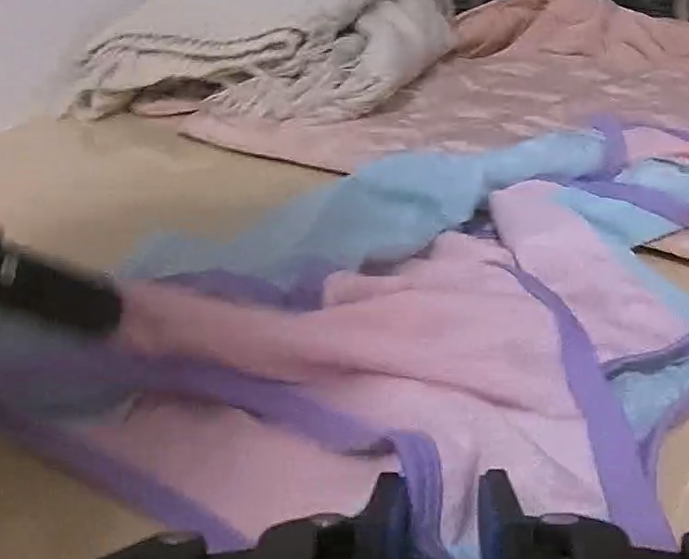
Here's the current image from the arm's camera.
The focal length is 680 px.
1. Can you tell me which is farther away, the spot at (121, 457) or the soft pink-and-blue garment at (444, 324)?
The soft pink-and-blue garment at (444, 324)
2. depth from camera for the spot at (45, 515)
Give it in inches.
6.9 in
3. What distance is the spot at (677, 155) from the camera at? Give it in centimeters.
40.7 cm
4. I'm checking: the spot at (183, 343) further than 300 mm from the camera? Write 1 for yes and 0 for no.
0
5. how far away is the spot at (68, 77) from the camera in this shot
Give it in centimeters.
67.2 cm
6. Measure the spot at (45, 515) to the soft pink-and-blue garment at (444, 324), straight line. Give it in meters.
0.133 m
